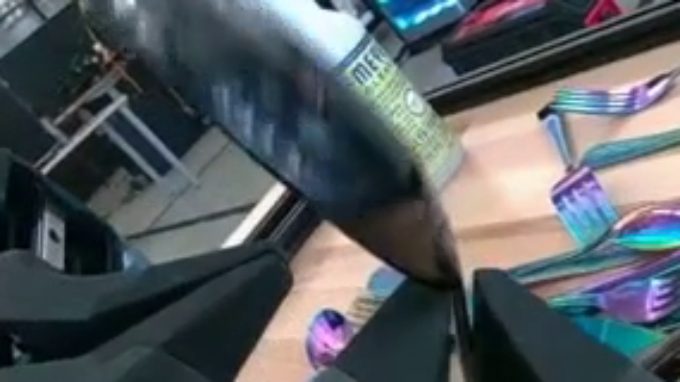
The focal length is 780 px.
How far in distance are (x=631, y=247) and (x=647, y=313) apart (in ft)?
0.141

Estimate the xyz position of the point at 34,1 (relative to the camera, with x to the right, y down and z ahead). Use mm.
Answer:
(-1878, -1176, 4880)

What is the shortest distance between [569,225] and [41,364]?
249 millimetres

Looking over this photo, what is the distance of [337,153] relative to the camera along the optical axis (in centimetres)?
8.6

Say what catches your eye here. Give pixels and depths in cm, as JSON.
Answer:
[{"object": "dark spoon", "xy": [256, 77], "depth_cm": 8.0}]

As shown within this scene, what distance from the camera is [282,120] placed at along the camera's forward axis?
0.083 m

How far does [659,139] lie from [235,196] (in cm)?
361.8

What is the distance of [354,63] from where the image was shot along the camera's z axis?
1.622 ft

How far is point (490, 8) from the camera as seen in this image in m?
2.067

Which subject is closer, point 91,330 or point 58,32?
point 91,330

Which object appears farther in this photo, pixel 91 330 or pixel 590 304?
pixel 590 304

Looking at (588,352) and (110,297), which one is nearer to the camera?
(588,352)

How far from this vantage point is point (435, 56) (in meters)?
3.513

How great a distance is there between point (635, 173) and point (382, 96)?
181mm

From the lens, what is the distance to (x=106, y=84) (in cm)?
503.7

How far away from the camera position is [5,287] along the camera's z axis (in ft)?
0.731

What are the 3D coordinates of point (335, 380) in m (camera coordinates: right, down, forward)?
(0.000, 0.017, 0.072)

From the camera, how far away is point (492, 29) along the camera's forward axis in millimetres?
1953
